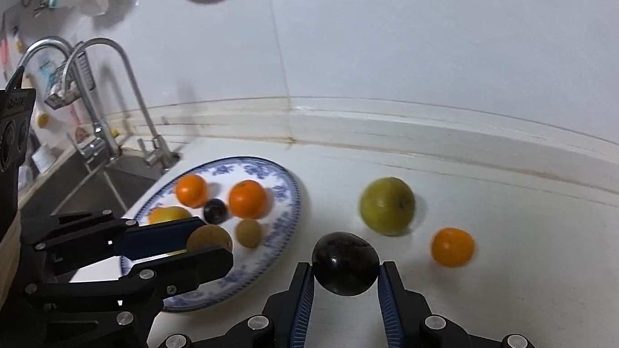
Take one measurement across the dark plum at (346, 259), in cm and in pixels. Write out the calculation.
Real size ≈ 2.8 cm
Edges: (330, 292), (358, 236)
Size in pixels = √((358 - 330)² + (292 - 236)²) = 63 px
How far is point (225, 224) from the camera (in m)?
0.27
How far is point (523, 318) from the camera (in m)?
0.17
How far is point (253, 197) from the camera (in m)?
0.26
